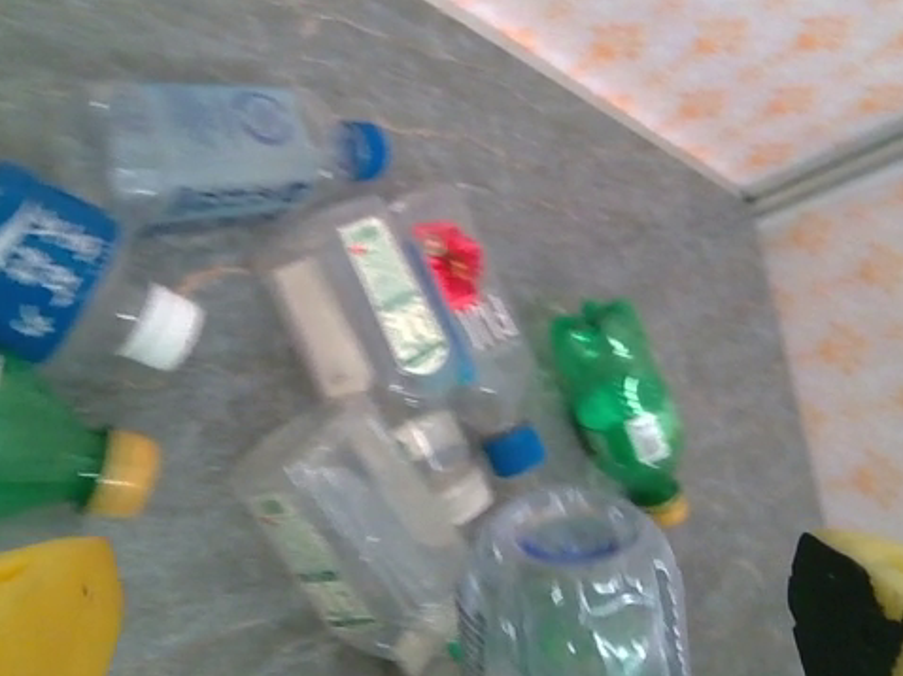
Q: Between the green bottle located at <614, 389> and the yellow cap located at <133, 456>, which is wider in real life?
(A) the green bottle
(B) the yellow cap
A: A
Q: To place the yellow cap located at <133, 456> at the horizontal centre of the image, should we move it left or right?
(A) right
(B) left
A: A
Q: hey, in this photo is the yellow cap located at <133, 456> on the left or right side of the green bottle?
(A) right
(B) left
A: B
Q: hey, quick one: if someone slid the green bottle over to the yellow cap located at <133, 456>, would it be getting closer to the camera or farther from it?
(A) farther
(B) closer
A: B
